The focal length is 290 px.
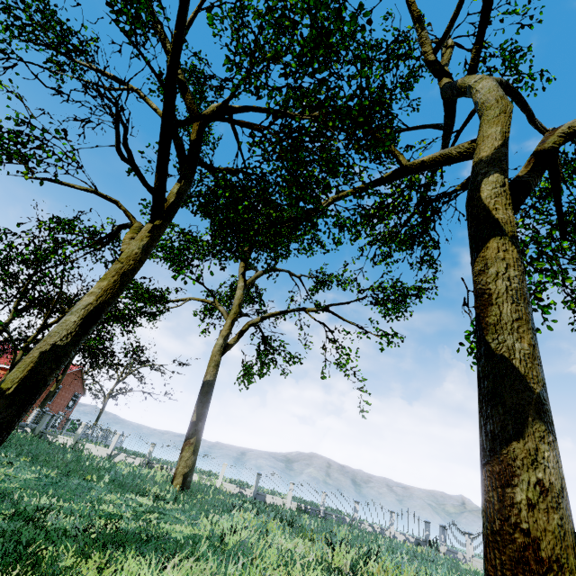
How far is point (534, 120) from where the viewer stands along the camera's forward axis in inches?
507

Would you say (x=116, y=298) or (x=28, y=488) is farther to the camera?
(x=28, y=488)

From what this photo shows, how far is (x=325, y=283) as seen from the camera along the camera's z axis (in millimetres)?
40125

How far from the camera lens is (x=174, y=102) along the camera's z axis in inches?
326

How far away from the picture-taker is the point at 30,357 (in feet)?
19.3

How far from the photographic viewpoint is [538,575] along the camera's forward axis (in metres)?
2.86

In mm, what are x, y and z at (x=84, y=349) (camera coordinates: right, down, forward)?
(-24110, 7292, 34062)

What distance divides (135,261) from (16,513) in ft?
21.2

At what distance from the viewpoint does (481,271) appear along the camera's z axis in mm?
4762

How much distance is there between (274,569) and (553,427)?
6693 millimetres

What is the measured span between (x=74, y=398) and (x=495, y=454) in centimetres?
5767

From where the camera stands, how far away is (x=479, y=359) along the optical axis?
419 cm

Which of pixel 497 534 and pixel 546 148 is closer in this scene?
pixel 497 534

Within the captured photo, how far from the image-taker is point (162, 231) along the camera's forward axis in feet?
29.8

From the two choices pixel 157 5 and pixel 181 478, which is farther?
pixel 181 478

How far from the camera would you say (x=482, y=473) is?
357cm

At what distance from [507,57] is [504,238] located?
1525 cm

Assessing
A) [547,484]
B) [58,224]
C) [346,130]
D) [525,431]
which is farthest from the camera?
[58,224]

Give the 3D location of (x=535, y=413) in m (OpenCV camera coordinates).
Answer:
(3.03, 1.54, 3.53)

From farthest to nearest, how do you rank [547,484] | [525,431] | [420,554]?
[420,554], [525,431], [547,484]

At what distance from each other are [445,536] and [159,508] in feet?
77.7

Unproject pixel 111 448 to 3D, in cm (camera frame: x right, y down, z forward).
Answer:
(-1524, 1384, 2481)

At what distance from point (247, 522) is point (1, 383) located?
1093 cm
